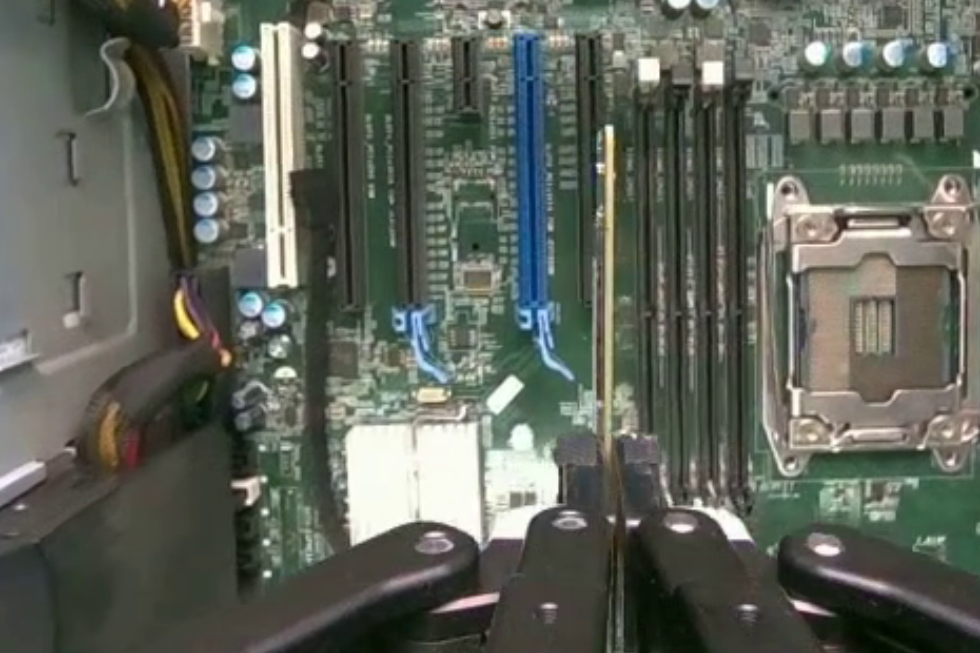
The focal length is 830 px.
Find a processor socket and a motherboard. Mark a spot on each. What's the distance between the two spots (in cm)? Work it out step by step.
Processor socket: at (869, 291), depth: about 28.2 cm
Motherboard: at (654, 167), depth: about 28.1 cm
Gap in the image plane: about 8.5 cm
Depth gap = 28.2 - 28.1 = 0.1 cm
Straight-line distance = sqrt(gap in the image plane^2 + depth gap^2) = sqrt(8.5^2 + 0.1^2) = 8.5 cm
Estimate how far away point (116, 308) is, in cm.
24.6
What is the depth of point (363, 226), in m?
0.28
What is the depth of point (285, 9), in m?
0.28
